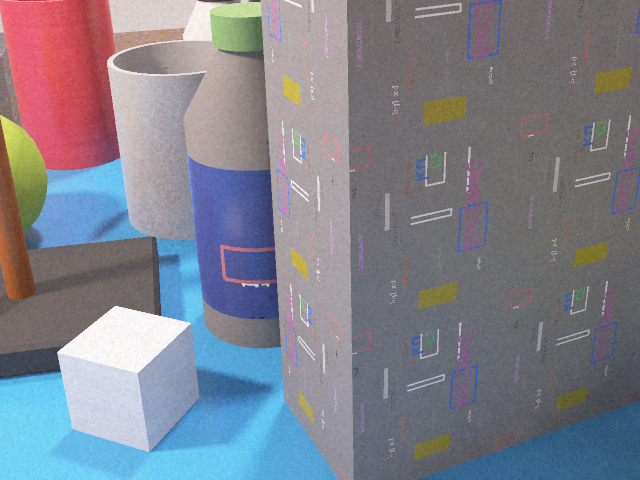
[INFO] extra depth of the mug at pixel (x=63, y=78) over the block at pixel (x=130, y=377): 9.7 inches
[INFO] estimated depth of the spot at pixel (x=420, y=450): 11.4 inches
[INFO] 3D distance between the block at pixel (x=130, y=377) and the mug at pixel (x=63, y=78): 12.0 inches
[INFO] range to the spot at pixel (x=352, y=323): 10.0 inches
